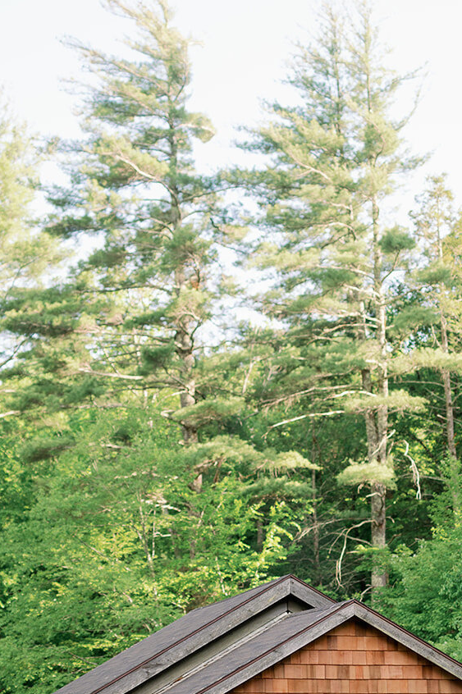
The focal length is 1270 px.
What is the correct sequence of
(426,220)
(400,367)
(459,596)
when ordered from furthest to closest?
(426,220) > (400,367) > (459,596)

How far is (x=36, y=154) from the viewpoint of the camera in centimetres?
4184

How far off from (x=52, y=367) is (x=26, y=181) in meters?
8.21

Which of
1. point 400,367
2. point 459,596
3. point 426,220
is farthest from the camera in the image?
point 426,220

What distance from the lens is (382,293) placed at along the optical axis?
33.8 m

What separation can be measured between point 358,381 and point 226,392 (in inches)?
141

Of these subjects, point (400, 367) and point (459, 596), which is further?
point (400, 367)

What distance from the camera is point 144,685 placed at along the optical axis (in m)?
18.0

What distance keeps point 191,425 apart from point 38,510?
4965 millimetres

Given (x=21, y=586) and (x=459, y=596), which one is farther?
(x=21, y=586)

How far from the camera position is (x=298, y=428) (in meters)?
38.4

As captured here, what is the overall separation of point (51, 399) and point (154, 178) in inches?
265

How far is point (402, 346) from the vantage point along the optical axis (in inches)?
1567

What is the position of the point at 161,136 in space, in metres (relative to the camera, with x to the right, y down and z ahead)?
(-1.99, -6.01, 36.53)

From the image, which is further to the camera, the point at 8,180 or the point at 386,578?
the point at 8,180

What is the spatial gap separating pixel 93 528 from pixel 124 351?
11.0m

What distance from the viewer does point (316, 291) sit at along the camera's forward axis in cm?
3434

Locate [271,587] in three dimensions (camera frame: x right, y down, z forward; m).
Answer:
(0.59, 3.56, 18.69)

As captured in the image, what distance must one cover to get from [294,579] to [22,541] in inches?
584

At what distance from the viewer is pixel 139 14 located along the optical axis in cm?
3664

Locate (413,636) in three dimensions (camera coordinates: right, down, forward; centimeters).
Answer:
(228, 363, 1575)

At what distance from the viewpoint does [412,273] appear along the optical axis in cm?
3318

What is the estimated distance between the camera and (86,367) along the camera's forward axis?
3539 cm
